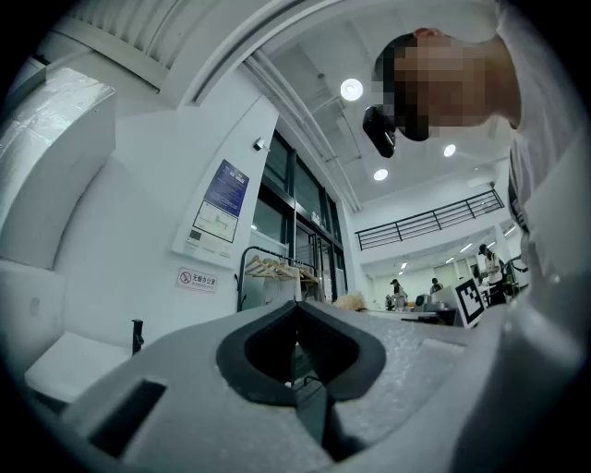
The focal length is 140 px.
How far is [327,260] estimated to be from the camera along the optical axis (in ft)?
11.111

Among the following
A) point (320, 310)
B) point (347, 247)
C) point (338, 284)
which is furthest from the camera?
point (347, 247)

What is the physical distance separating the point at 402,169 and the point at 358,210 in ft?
8.154

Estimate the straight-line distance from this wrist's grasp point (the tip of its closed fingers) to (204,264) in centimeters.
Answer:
90.3

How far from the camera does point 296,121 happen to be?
283.3 cm

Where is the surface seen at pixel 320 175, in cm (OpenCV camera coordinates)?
(78.0, -181.0, 408.5)

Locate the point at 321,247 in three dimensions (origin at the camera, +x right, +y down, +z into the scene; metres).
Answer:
(0.580, 0.301, 3.042)

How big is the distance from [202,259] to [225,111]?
1.657 metres

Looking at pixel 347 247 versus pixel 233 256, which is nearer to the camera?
pixel 233 256

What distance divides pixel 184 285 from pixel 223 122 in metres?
1.559

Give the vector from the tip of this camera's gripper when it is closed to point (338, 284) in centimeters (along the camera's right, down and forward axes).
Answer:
(111.1, 127.1, 333.4)

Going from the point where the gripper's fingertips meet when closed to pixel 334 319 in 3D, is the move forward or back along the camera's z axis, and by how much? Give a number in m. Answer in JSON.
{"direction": "back", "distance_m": 0.035}

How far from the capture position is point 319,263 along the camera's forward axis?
2.817 metres

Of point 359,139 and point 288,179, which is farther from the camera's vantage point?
point 359,139

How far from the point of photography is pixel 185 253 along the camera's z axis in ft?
2.181

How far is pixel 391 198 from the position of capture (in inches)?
200.63

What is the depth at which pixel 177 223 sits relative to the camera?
0.696 metres

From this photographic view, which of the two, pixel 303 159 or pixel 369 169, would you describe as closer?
pixel 303 159

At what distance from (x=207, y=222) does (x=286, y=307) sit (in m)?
0.942

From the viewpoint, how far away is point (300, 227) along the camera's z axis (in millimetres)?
2616

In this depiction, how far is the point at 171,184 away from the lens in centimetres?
68.9

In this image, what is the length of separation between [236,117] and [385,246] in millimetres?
5570

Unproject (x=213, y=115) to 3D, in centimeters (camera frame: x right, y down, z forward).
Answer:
(-83.9, -120.8, 105.2)

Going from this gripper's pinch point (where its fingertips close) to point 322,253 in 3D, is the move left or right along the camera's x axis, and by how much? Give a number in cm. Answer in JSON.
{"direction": "right", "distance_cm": 63.3}

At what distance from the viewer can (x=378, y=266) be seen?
508.0cm

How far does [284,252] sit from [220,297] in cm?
126.6

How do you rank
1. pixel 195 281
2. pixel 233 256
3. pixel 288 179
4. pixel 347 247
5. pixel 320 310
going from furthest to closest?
pixel 347 247, pixel 288 179, pixel 233 256, pixel 195 281, pixel 320 310
